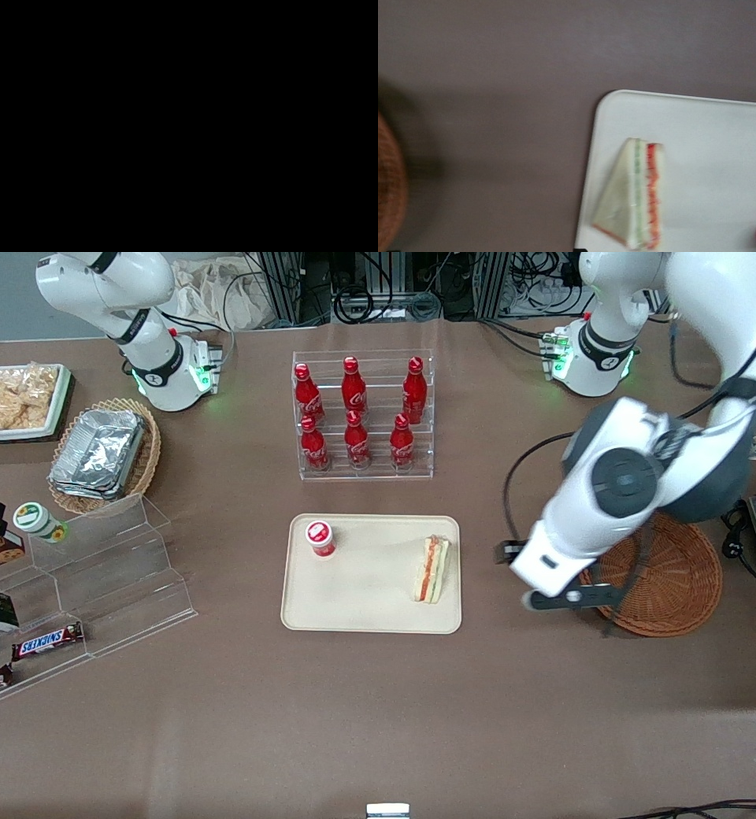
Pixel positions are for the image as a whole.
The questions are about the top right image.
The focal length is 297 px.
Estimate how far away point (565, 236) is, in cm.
44.5
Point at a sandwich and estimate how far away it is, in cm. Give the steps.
Pixel: (633, 194)
Endpoints: (625, 246), (629, 138)
Size in pixels = √((629 - 625)² + (246 - 138)²) = 108 px
True size ≈ 14.4 cm
Distance = focal length · true size / size in pixels = 297 · 14.4 / 108 = 39.6 cm
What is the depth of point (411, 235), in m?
0.443
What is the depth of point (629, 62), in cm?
38.8
